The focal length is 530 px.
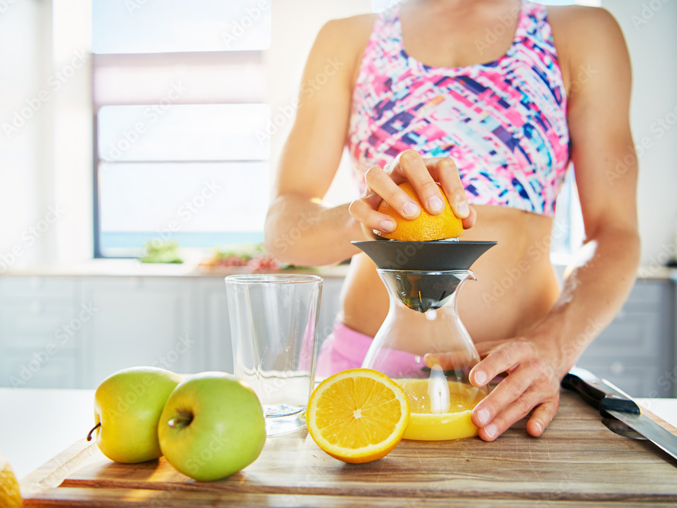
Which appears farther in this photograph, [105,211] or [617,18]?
[105,211]

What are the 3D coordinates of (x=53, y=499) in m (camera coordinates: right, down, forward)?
(-0.25, 0.22, 0.47)

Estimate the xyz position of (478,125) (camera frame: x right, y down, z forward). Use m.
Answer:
(0.26, -0.24, 0.97)

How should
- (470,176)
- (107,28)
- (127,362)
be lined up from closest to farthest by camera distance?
(470,176) → (127,362) → (107,28)

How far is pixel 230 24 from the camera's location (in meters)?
3.52

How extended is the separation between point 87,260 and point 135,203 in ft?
53.9

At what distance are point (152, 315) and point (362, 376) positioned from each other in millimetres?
2483

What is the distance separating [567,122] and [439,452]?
2.45 ft

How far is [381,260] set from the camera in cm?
57

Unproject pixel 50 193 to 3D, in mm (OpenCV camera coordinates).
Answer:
(-1899, -402, 3501)

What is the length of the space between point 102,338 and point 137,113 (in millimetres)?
1678

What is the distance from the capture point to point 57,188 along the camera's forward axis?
3.50 m

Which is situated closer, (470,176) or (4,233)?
(470,176)

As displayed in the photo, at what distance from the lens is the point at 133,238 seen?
25752 mm

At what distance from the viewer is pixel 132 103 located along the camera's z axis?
3.66m

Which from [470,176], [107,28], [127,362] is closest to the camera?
[470,176]

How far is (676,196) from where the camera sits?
3.05 metres

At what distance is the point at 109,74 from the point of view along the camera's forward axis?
144 inches

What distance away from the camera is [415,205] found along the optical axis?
1.79 feet

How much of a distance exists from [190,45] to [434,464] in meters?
3.60

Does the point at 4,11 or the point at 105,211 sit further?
the point at 105,211

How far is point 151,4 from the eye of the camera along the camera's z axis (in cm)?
348

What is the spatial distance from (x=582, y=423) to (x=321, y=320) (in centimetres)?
209
